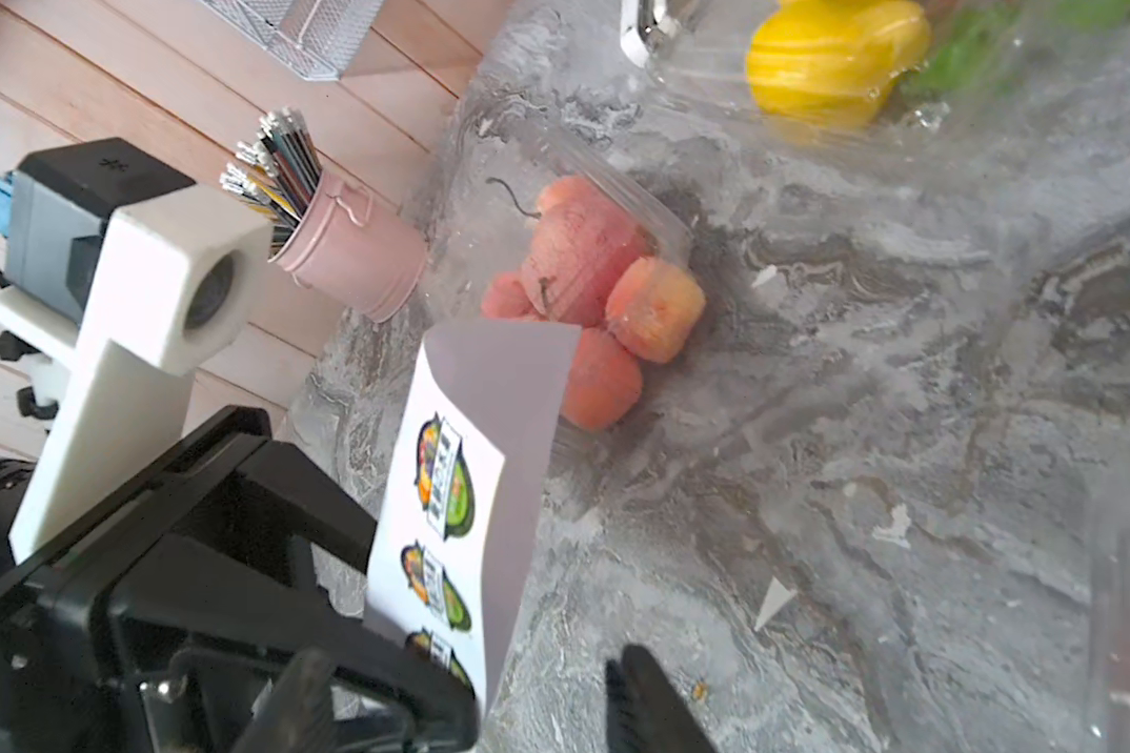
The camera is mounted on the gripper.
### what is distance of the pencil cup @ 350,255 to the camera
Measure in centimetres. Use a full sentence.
From the lens, the pencil cup @ 350,255 is about 59.5 centimeters away.

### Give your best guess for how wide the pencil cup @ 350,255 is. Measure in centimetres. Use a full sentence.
The width across the pencil cup @ 350,255 works out to 11.0 centimeters.

